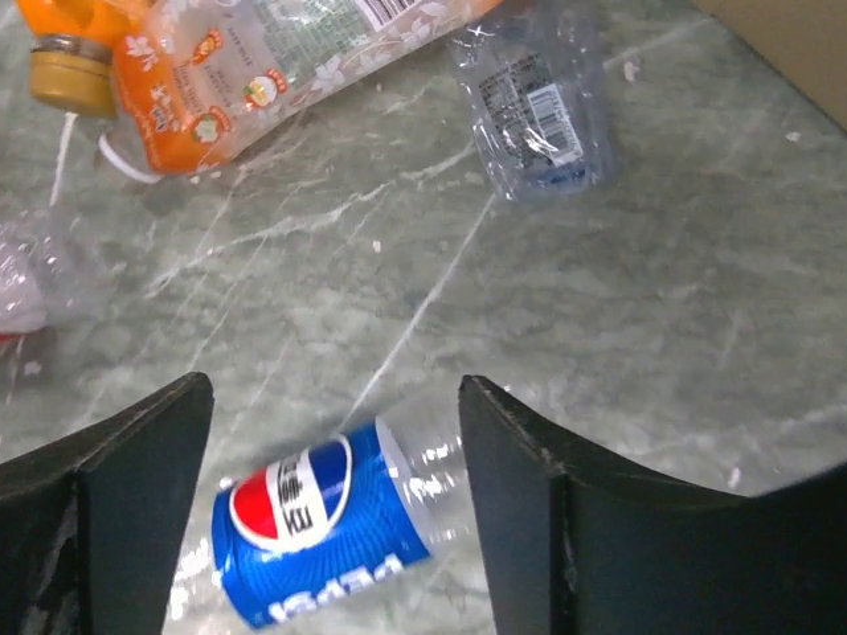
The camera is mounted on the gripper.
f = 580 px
**Question:** Relative to the photo, should the Pepsi bottle at (352, 509) be pushed down or up so it arrives at the orange-labelled bottle at (72, 91)?
**Answer:** up

**Question:** Horizontally in the photo, is the path from the orange-labelled bottle at (72, 91) to the Pepsi bottle at (352, 509) to the right or to the left?
**Answer:** right

